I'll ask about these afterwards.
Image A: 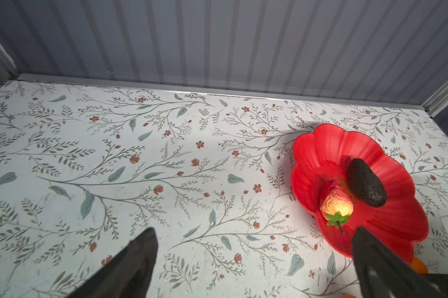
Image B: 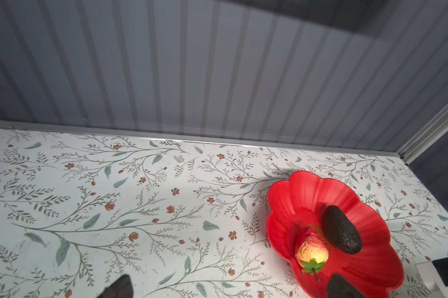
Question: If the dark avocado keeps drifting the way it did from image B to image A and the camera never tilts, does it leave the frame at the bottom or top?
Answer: top

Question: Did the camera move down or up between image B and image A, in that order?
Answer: down

